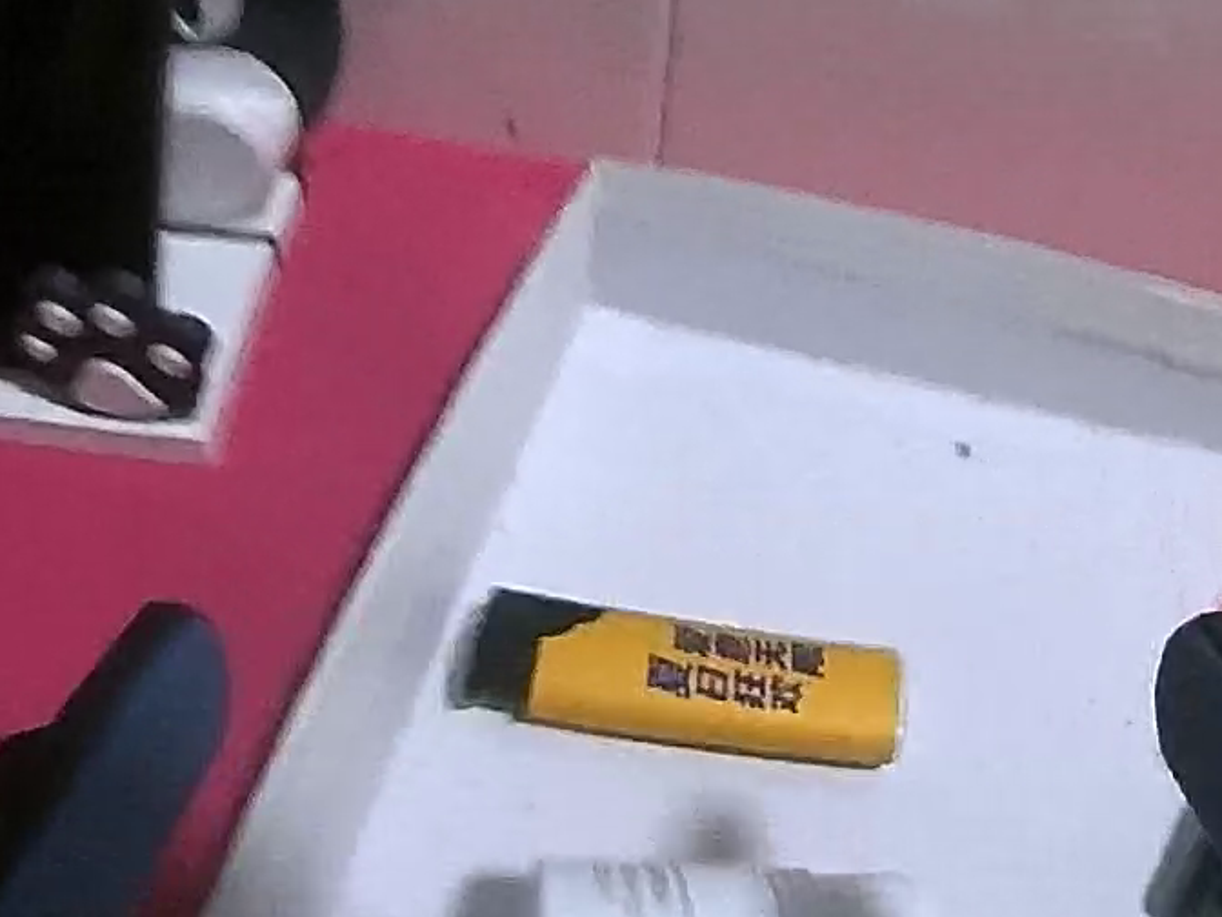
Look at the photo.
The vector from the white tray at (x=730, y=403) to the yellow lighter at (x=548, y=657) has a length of 0.085 m.
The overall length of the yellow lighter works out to 0.076 m.
